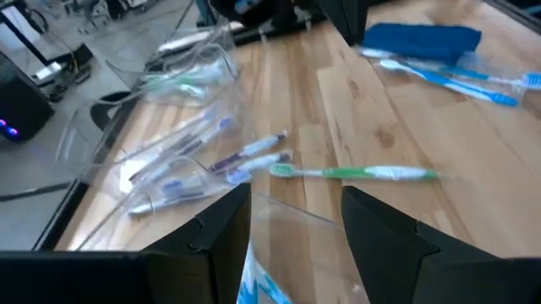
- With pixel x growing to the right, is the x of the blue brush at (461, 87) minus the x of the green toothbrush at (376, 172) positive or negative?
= positive
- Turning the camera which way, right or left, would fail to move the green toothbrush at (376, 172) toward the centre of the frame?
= left
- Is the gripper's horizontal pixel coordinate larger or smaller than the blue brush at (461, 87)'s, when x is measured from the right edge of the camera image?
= larger
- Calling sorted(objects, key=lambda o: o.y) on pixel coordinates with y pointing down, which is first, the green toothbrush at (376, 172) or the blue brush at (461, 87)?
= the blue brush
